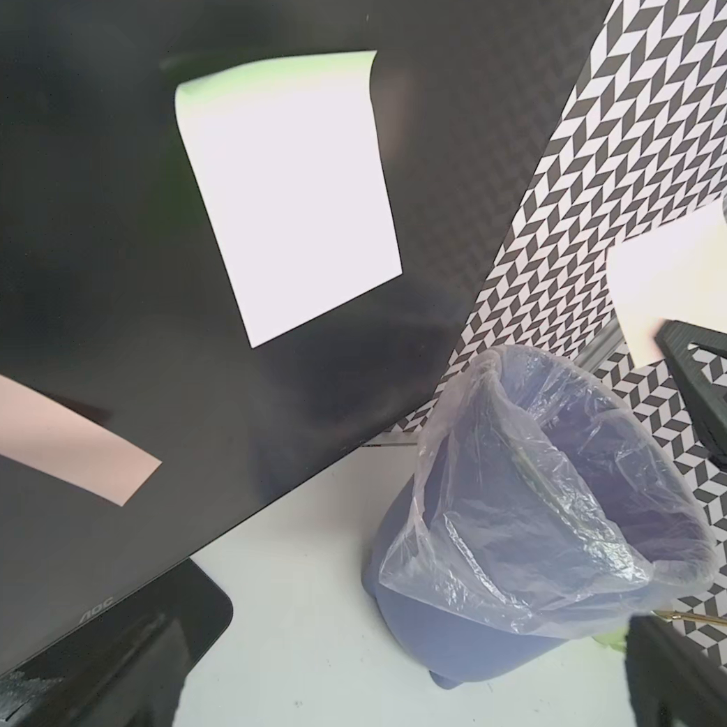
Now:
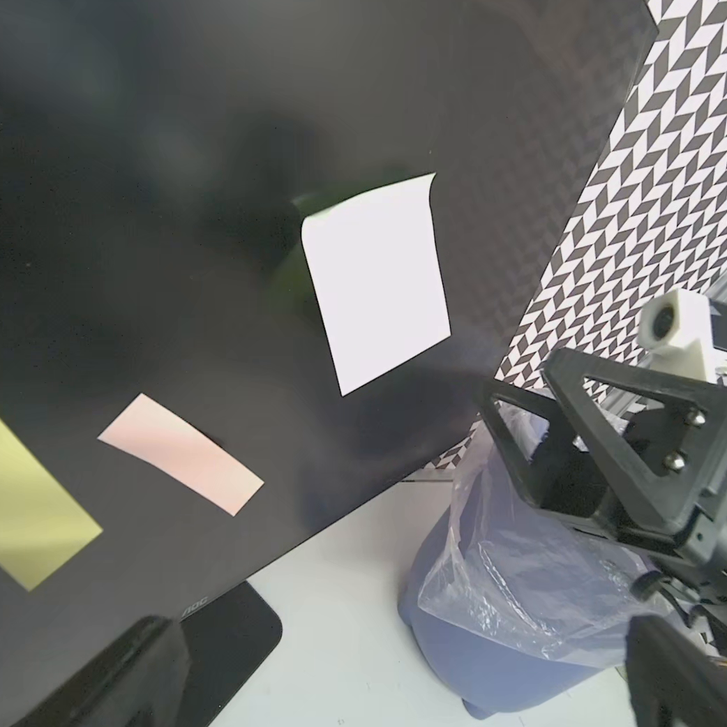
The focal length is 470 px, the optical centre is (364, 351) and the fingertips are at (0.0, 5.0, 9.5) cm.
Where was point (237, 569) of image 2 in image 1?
[148, 565]
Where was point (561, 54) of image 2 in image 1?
out of view
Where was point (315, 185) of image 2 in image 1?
[197, 45]
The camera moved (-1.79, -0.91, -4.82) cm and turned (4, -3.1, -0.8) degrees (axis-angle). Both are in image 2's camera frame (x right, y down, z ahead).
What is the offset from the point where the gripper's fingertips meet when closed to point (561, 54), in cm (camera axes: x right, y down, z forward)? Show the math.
Same point in image 1: out of view, so can't triangulate
Depth by eye ≈ 24.5 cm
Right of the camera ≈ 10.3 cm
Down from the camera ≈ -14.6 cm
Offset = (right, down, depth) − fingertips = (10.3, -14.6, 24.5) − (0.0, 5.0, 9.5) = (10.3, -19.6, 15.0) cm
If I closed now, would that point be between the fingertips? no
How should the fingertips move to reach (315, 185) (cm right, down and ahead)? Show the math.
Same point in image 1: (197, 45)
Lens distortion: small
Corrected for the turn = (197, 45) rotated by (-4, 3.1, 0.8) degrees = (235, 92)
Shift in y = 92 − 185 = -93 px
Pixels from centre = 92 − 351 = -259 px
Depth = (focal length × move down − pixels from centre × move ahead) ÷ shift = (470 × (-0.91) − (-259) × (-4.82)) ÷ (-93) = (-427.7 − 1248.38) ÷ (-93) = -1676.08 ÷ (-93) = 18.0 cm
Right of the camera ≈ -1.9 cm
Down from the camera ≈ -6.0 cm
Offset = (right, down, depth) − fingertips = (-1.9, -6.0, 18.0) − (0.0, 5.0, 9.5) = (-1.9, -11.0, 8.5) cm
If I closed now, would that point be between the fingertips? no
